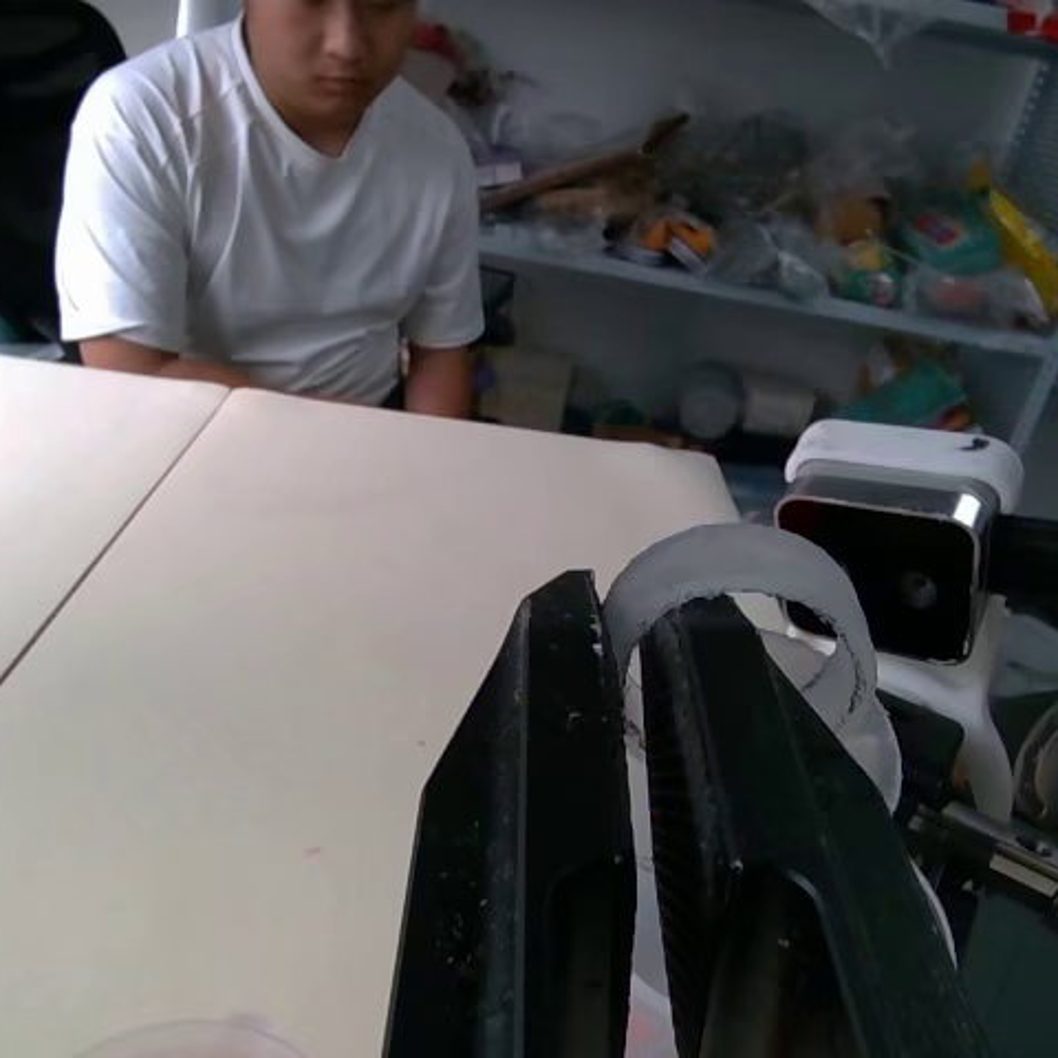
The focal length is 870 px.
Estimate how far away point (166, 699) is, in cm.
38.2
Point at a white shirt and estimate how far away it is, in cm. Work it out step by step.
Position in the image: (281, 208)
Edge pixels: (69, 162), (477, 257)
Apparent size = sqrt((477 - 69)**2 + (257 - 162)**2) = 419 px
Actual size ~ 45.8 cm
Distance from the camera = focal length * actual size / apparent size = 870 * 45.8 / 419 = 95.1 cm
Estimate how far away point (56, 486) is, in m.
0.516
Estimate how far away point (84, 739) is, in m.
0.354
